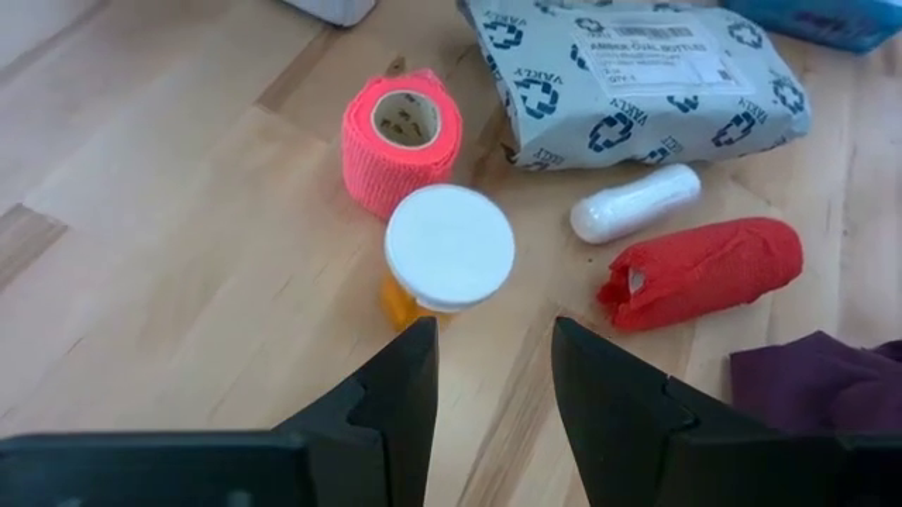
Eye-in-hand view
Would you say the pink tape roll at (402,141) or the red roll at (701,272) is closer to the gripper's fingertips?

the pink tape roll

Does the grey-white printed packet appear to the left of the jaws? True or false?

false

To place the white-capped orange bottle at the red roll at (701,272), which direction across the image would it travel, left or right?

right

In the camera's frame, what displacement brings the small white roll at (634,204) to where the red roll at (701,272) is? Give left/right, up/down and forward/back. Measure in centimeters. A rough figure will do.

right: 3 cm, then down: 4 cm, then back: 2 cm

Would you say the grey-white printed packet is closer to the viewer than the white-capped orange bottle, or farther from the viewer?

farther

